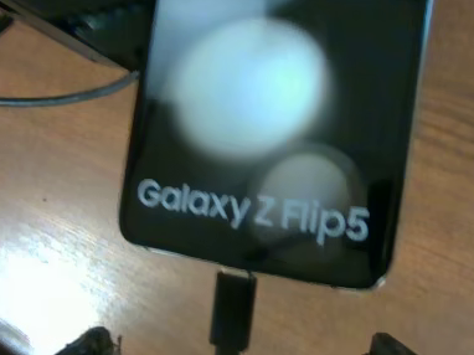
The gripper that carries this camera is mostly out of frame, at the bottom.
> Break down the path from the hand to the phone into its three gripper-frame parts. (Unit: inches)
About 0.3 inches to the right, 2.0 inches up and 0.9 inches forward.
